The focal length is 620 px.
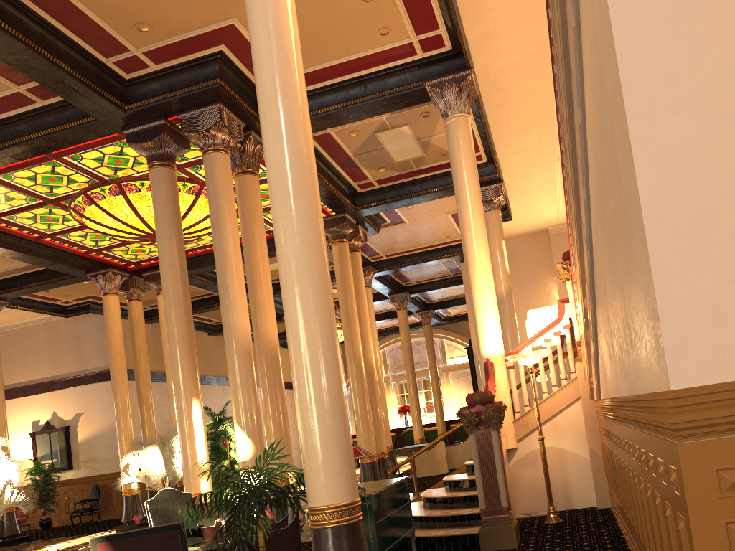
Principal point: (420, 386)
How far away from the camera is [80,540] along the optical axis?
526 inches

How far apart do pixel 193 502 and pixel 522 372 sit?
496 cm

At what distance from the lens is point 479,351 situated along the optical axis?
27.0 ft

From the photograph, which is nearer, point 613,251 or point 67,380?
point 613,251

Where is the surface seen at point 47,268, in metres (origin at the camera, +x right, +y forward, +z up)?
(-8.49, 14.27, 2.70)

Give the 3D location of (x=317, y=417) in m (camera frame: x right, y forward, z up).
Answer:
(-0.65, 4.13, -0.21)

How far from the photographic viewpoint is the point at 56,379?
1867 cm

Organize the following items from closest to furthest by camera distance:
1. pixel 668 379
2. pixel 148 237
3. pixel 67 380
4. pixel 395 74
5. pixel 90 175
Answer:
pixel 668 379 → pixel 395 74 → pixel 90 175 → pixel 148 237 → pixel 67 380

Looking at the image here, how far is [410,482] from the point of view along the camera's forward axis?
15.4 m

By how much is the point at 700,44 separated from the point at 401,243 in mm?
14456

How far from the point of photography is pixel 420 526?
23.4 ft

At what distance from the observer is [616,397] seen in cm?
476

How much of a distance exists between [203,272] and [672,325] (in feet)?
48.2

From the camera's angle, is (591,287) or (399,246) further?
(399,246)

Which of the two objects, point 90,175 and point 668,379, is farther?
point 90,175

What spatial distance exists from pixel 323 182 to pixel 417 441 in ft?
37.3

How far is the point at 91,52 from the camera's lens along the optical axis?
7.19 metres

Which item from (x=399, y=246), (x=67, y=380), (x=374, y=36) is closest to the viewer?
(x=374, y=36)

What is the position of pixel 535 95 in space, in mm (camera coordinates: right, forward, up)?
(1850, 10029, 4676)

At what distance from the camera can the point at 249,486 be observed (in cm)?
436

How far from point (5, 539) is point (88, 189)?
8966mm

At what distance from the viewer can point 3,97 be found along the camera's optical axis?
25.7 feet

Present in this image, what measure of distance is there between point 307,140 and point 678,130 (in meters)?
2.72
